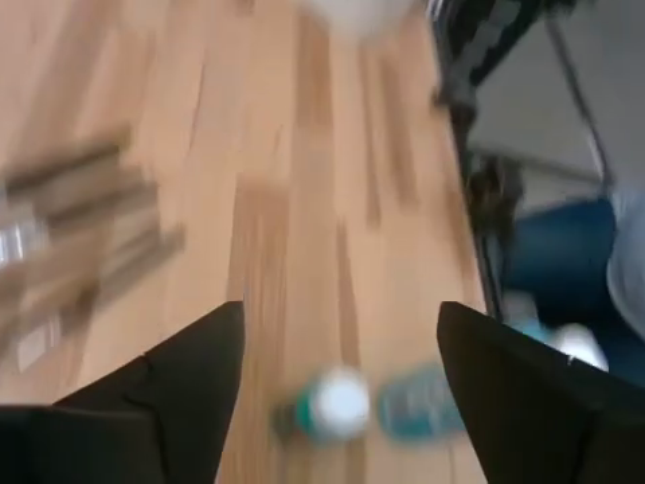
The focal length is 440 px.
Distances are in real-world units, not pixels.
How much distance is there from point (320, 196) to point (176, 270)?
143 mm

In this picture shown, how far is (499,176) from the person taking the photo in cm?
40.8

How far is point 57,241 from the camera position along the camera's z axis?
0.982 ft

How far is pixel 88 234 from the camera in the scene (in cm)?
30.8

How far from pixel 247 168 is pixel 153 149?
0.08m

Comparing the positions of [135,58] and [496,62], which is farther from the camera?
[496,62]

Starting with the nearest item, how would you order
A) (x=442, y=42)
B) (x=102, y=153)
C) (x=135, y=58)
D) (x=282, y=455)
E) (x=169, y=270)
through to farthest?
1. (x=282, y=455)
2. (x=169, y=270)
3. (x=102, y=153)
4. (x=135, y=58)
5. (x=442, y=42)

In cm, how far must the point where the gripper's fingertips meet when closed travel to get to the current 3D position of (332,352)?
23.1

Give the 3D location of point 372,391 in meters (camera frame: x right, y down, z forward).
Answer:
(0.038, 0.113, 0.328)

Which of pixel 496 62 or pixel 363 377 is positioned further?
pixel 496 62

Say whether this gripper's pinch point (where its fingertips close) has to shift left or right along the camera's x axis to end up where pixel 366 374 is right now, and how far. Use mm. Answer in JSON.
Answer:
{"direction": "right", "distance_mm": 26}

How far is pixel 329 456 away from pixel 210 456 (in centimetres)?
24.5

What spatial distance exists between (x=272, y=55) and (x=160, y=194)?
0.21 m

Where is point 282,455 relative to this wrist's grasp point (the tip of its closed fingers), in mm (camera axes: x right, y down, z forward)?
(-34, 122, 177)

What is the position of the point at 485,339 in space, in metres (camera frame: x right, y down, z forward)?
(0.032, 0.019, 0.085)

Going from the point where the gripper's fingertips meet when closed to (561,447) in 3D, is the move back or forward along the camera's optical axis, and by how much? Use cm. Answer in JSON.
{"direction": "back", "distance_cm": 4.5}

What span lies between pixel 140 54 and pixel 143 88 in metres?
0.04

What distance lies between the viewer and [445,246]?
41.6cm

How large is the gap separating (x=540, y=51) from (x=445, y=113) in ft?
7.65

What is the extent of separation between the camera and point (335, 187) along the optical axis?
404 mm

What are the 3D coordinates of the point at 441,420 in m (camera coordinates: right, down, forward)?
(0.069, 0.104, 0.255)

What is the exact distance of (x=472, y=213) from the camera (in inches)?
17.20

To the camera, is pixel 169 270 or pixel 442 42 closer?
pixel 169 270

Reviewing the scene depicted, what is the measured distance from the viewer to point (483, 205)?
1.390 ft

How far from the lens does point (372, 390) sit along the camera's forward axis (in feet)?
1.08

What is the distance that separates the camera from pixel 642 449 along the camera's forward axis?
52 millimetres

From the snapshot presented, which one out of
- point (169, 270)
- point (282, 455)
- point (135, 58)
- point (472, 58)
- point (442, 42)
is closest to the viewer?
point (282, 455)
